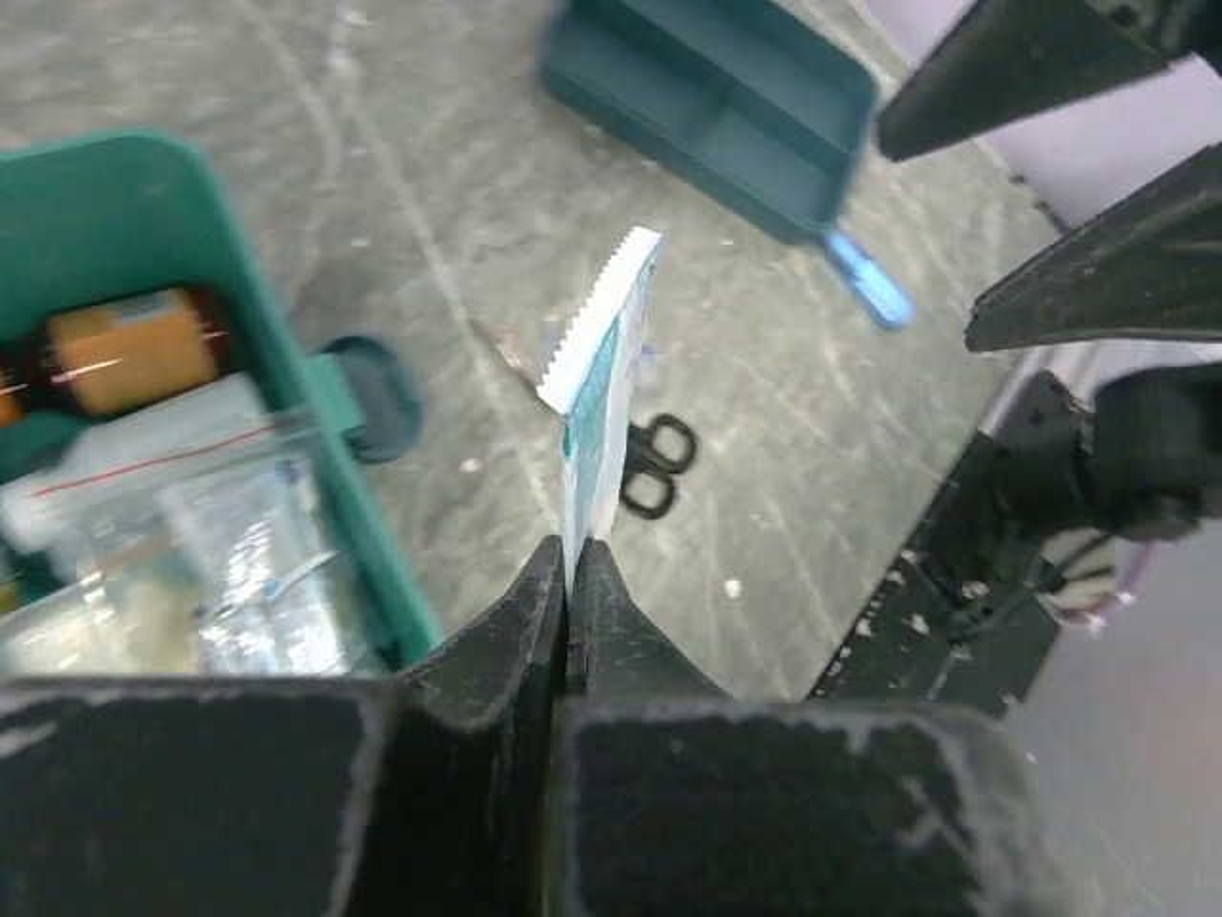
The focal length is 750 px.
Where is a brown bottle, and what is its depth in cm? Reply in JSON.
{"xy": [125, 354], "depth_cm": 29.8}
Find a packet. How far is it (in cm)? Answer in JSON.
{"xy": [587, 383], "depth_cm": 10.3}
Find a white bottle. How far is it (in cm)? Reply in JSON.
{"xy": [117, 449], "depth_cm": 28.8}
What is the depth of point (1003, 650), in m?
0.472
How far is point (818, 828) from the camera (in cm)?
3.0
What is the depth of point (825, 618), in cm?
43.6
